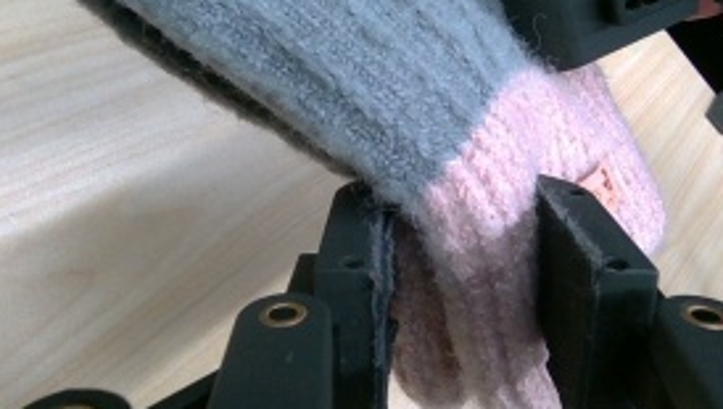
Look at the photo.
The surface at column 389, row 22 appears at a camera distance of 93 millimetres.
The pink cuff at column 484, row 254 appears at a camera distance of 91 millimetres.
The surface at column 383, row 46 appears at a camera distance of 91 millimetres.
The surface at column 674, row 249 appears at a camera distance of 341 millimetres.
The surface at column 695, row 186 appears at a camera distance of 380 millimetres.
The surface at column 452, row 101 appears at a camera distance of 101 millimetres.
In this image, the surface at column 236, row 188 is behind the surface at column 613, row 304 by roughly 160 millimetres.
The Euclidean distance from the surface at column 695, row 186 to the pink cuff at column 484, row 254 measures 359 millimetres.
